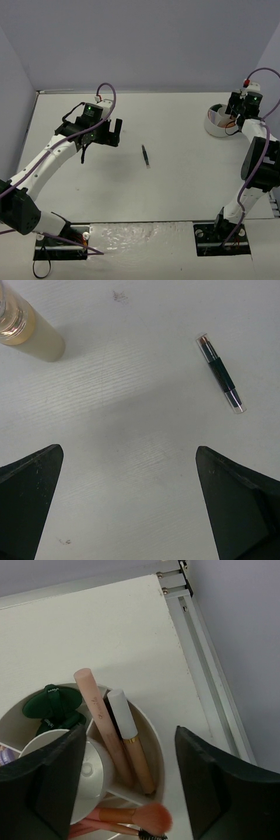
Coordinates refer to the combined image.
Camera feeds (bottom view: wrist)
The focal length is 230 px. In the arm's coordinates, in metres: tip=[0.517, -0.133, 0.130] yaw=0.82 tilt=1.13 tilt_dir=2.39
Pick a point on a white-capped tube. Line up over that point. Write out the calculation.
White-capped tube: pixel (130, 746)
Spot straight below the gripper: (130, 736)
Offset right in the picture ≈ 0.000 m
Offset up in the picture ≈ -0.008 m
Picture right, in the arm's axes = (cos(yaw), sin(yaw)) = (cos(0.82), sin(0.82)) = (0.682, 0.731)
Picture up, in the arm's axes = (-sin(yaw), cos(yaw)) = (-0.731, 0.682)
Move = offset right × picture right + offset up × picture up = 0.000 × (0.682, 0.731) + (-0.008) × (-0.731, 0.682) = (0.006, -0.005) m
New position = tip + move = (0.517, -0.133) + (0.006, -0.005) = (0.523, -0.138) m
Length of the move = √(0.006² + (-0.005)²) = 0.008 m
Lined up before the move (within 0.02 m)? 0.008 < 0.02, so yes
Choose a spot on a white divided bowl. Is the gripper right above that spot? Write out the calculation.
White divided bowl: pixel (159, 755)
Spot straight below the gripper: (130, 736)
Offset right in the picture ≈ 0.023 m
Offset up in the picture ≈ -0.014 m
Picture right, in the arm's axes = (cos(yaw), sin(yaw)) = (cos(0.82), sin(0.82)) = (0.682, 0.731)
Picture up, in the arm's axes = (-sin(yaw), cos(yaw)) = (-0.731, 0.682)
Move = offset right × picture right + offset up × picture up = 0.023 × (0.682, 0.731) + (-0.014) × (-0.731, 0.682) = (0.026, 0.007) m
New position = tip + move = (0.517, -0.133) + (0.026, 0.007) = (0.543, -0.126) m
Length of the move = √(0.026² + 0.007²) = 0.027 m
Lined up (within 0.02 m)? 0.027 ≥ 0.02, so no
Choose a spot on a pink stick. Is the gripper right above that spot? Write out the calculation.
Pink stick: pixel (104, 725)
Spot straight below the gripper: (130, 736)
Offset right in the picture ≈ -0.019 m
Offset up in the picture ≈ 0.007 m
Picture right, in the arm's axes = (cos(yaw), sin(yaw)) = (cos(0.82), sin(0.82)) = (0.682, 0.731)
Picture up, in the arm's axes = (-sin(yaw), cos(yaw)) = (-0.731, 0.682)
Move = offset right × picture right + offset up × picture up = -0.019 × (0.682, 0.731) + 0.007 × (-0.731, 0.682) = (-0.018, -0.009) m
New position = tip + move = (0.517, -0.133) + (-0.018, -0.009) = (0.499, -0.142) m
Length of the move = √((-0.018)² + (-0.009)²) = 0.02012 m
Lined up (within 0.02 m)? 0.02012 ≥ 0.02, so no
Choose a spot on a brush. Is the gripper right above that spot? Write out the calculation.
Brush: pixel (143, 816)
Spot straight below the gripper: (130, 736)
Offset right in the picture ≈ 0.009 m
Offset up in the picture ≈ -0.056 m
Picture right, in the arm's axes = (cos(yaw), sin(yaw)) = (cos(0.82), sin(0.82)) = (0.682, 0.731)
Picture up, in the arm's axes = (-sin(yaw), cos(yaw)) = (-0.731, 0.682)
Move = offset right × picture right + offset up × picture up = 0.009 × (0.682, 0.731) + (-0.056) × (-0.731, 0.682) = (0.047, -0.032) m
New position = tip + move = (0.517, -0.133) + (0.047, -0.032) = (0.564, -0.165) m
Length of the move = √(0.047² + (-0.032)²) = 0.057 m
Lined up (within 0.02 m)? 0.057 ≥ 0.02, so no
